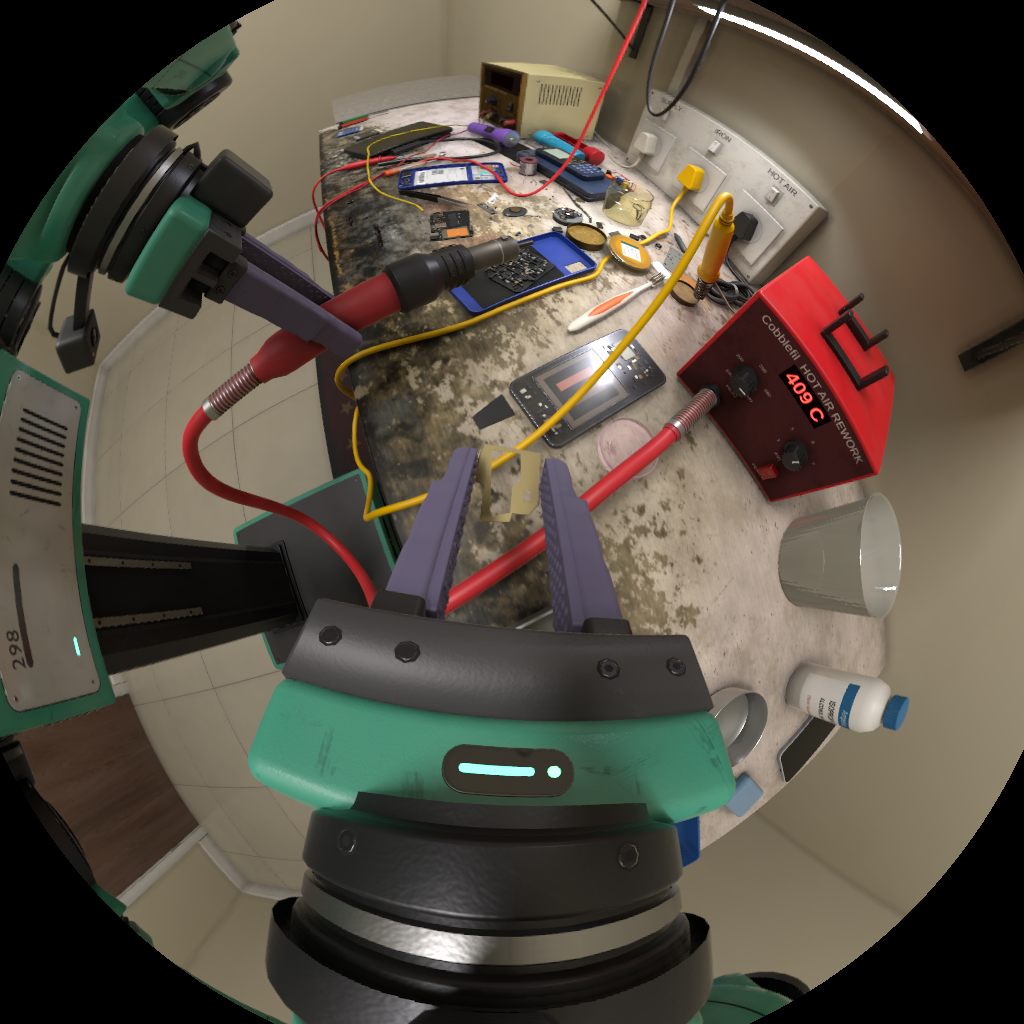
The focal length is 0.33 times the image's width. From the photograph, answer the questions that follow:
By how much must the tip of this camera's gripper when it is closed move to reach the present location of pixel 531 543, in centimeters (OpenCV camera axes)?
(1.5, 4.3, 6.7)

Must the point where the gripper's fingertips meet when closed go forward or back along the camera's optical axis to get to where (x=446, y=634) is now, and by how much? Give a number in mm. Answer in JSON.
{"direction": "back", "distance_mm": 107}

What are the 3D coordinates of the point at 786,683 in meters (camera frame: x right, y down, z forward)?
(0.298, 0.186, 0.250)

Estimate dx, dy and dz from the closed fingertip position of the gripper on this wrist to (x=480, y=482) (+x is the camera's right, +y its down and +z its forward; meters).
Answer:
(-0.014, 0.007, 0.002)

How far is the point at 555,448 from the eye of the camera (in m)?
0.26

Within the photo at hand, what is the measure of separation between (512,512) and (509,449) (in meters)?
0.03

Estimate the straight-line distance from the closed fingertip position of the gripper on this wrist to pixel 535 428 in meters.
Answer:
0.10

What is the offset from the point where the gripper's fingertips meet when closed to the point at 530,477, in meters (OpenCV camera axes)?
(0.011, 0.004, 0.004)

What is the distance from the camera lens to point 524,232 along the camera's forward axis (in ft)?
0.98

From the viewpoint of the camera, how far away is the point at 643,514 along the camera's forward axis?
0.26 metres

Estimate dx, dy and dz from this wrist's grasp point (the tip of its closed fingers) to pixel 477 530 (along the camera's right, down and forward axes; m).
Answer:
(-0.024, 0.035, 0.080)

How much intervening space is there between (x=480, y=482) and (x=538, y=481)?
0.096 ft

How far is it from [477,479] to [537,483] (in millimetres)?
30

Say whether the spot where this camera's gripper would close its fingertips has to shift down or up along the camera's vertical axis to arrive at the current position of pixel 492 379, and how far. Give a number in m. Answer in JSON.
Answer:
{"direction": "up", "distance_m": 0.087}

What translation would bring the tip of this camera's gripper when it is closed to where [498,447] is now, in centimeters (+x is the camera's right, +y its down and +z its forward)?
(-0.6, -1.1, 0.5)

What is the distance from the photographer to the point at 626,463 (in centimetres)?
23.4

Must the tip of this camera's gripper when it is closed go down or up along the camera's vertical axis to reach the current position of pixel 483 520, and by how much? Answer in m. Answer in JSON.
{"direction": "down", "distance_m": 0.026}

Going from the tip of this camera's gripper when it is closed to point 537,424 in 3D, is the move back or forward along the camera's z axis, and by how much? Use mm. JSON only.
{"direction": "forward", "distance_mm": 89}

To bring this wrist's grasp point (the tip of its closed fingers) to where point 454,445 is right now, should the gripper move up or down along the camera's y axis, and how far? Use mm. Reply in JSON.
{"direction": "up", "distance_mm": 29}

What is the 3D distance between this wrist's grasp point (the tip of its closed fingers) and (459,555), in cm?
10.0
